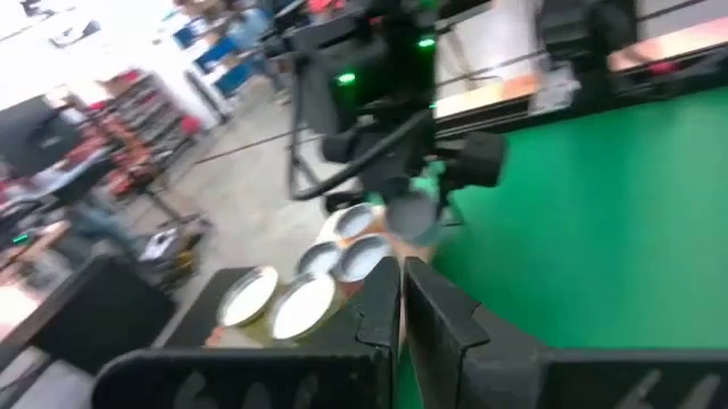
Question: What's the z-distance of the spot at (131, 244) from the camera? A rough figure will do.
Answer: The depth of the spot at (131, 244) is 3056 millimetres.

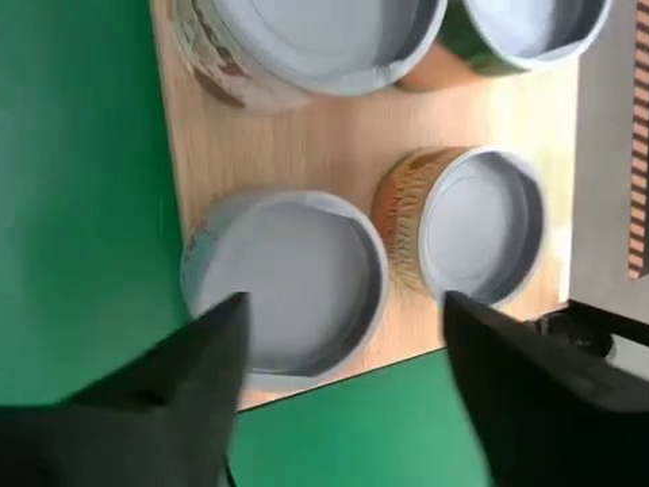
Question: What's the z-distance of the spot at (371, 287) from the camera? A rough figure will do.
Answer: The depth of the spot at (371, 287) is 156 millimetres.

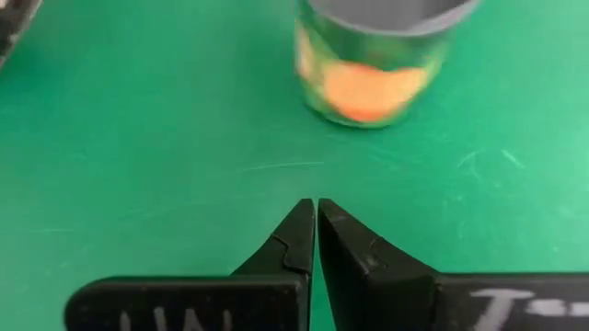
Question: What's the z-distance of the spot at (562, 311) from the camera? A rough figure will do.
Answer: The depth of the spot at (562, 311) is 37 millimetres.

